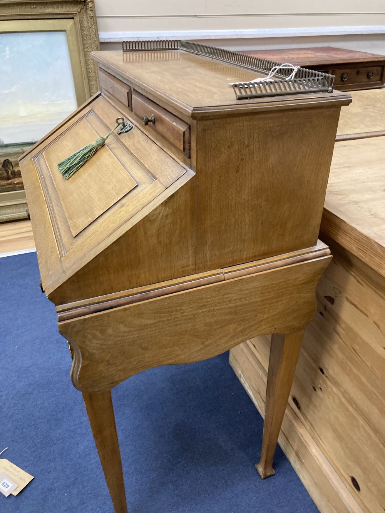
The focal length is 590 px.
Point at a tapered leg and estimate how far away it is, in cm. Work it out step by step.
Position in the image: (277, 393)
Opposite edges: (263, 478), (289, 334)
Span in pixels = sqrt((289 - 263)^2 + (478 - 334)^2) = 146 px
Real span ≈ 35.2 cm
Depth = focal length * real span / span in pixels = 590 * 35.2 / 146 = 142.2 cm
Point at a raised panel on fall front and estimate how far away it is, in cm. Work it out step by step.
Position in the image: (86, 178)
Opposite edges: (67, 131), (99, 214)
Span in pixels = sqrt((99 - 67)^2 + (214 - 131)^2) = 89 px
Real span ≈ 19.1 cm
Depth = focal length * real span / span in pixels = 590 * 19.1 / 89 = 126.6 cm
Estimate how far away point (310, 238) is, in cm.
122.2
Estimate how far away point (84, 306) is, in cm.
106.5
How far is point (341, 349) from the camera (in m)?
1.349
